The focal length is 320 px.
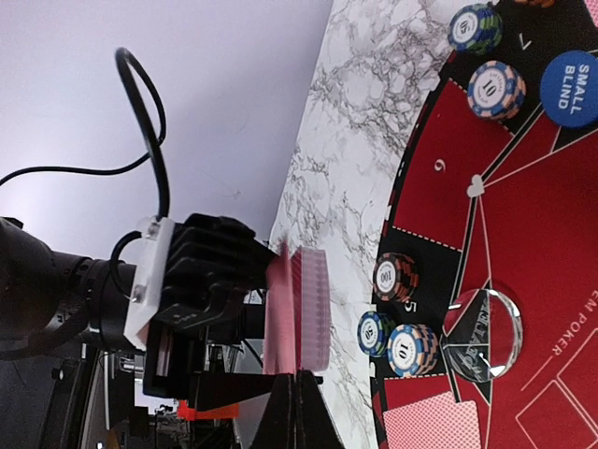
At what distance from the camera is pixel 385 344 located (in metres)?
0.251

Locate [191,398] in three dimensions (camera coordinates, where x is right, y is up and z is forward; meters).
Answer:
(-0.051, -0.090, 0.144)

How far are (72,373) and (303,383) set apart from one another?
4727 mm

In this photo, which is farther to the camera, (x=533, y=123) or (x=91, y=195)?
(x=91, y=195)

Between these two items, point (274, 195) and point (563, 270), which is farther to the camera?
point (274, 195)

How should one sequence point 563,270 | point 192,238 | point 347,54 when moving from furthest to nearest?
point 347,54, point 563,270, point 192,238

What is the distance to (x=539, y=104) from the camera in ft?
0.487

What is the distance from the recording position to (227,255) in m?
0.099

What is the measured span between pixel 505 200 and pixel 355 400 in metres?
0.246

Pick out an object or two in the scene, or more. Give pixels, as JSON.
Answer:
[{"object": "blue Small Blind button", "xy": [570, 89]}]

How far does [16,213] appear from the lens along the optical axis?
570 mm

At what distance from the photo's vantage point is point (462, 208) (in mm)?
209

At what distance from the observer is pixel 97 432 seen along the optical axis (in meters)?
2.905

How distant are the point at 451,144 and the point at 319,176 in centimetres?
26.4

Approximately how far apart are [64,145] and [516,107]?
0.724 m

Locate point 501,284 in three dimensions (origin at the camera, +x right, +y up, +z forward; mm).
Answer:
(130, -39, 168)

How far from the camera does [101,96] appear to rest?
0.519m

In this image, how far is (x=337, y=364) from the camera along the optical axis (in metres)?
0.345
